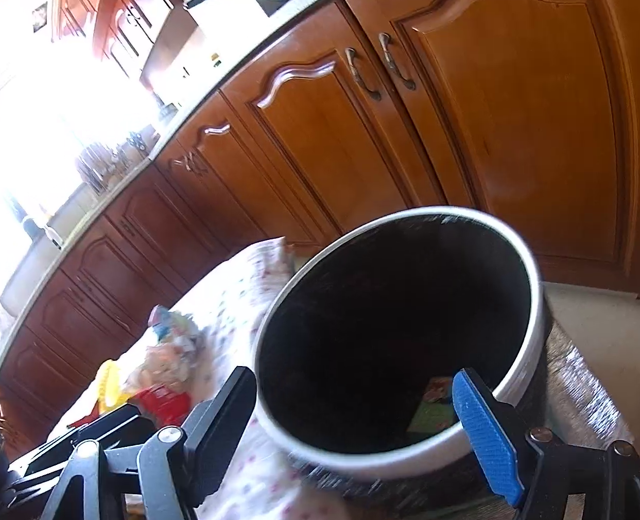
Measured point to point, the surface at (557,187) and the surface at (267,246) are 49 cm apart.
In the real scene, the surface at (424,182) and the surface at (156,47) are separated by 149 cm, point to point.
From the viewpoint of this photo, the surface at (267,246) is 45 cm away.
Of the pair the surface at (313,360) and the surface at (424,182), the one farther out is the surface at (424,182).
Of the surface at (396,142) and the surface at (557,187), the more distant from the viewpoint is the surface at (396,142).
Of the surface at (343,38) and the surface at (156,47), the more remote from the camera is the surface at (156,47).
